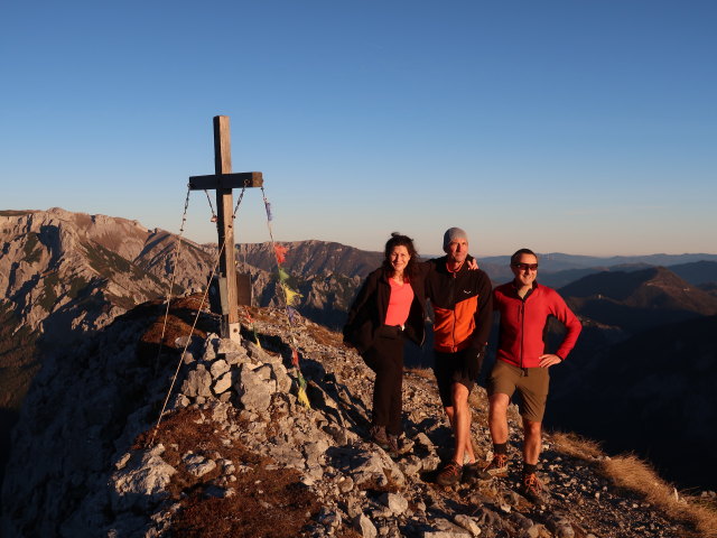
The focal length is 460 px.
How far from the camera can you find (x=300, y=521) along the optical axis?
6516 mm

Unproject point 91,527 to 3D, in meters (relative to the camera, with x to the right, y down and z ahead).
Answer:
(-4.17, 4.03, 7.25)

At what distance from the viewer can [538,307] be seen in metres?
8.32

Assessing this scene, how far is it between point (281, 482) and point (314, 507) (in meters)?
0.84

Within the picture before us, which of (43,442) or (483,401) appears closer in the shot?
(43,442)

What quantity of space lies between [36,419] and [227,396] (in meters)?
11.9

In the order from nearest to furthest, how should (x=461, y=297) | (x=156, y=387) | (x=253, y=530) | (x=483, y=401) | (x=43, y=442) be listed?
1. (x=253, y=530)
2. (x=461, y=297)
3. (x=156, y=387)
4. (x=43, y=442)
5. (x=483, y=401)

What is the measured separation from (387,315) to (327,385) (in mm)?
4751

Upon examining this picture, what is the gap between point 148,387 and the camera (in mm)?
11633

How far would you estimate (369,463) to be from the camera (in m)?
8.27

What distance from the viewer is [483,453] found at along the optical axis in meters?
11.7

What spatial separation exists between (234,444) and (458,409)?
161 inches

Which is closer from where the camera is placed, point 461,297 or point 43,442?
point 461,297

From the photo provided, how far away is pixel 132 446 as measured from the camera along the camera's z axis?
8.24 meters

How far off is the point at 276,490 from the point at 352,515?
4.11 feet

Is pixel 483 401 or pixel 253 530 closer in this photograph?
pixel 253 530

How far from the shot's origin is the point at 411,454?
32.3 ft

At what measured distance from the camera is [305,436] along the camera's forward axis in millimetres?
9086

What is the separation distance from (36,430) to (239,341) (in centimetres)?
1046

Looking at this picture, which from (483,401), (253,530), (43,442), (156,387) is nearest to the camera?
(253,530)

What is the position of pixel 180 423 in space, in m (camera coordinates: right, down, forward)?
(-3.32, 2.88, 8.68)

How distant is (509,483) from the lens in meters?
9.69

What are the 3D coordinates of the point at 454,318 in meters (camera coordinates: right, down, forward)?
(1.73, 0.90, 8.39)
